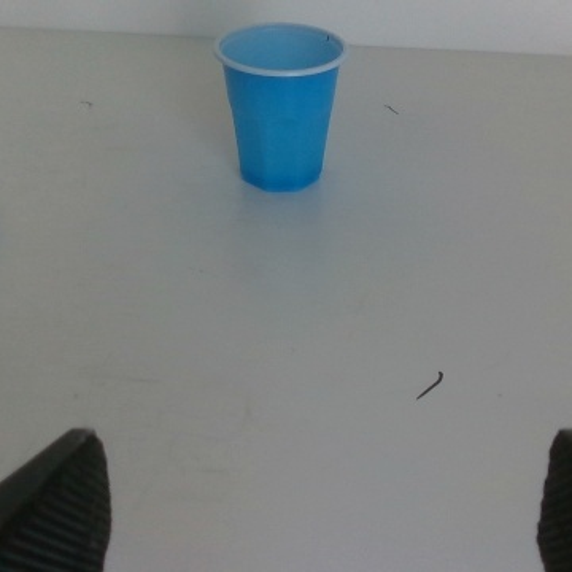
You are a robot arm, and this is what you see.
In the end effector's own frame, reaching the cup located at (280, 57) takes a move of 2 cm to the left, 5 cm up and 34 cm forward.
